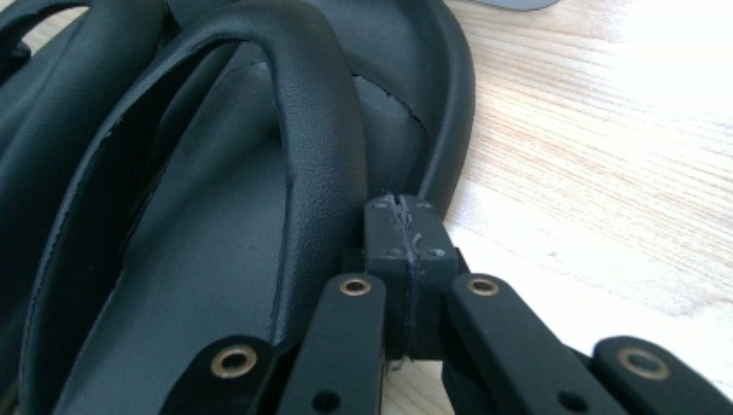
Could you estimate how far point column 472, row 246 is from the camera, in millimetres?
136 millimetres
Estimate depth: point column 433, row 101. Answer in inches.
6.1 inches
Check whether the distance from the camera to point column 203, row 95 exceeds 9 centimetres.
yep
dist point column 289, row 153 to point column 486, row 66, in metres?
0.115 metres
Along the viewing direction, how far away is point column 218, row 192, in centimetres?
17.5 centimetres
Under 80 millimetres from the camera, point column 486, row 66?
nope
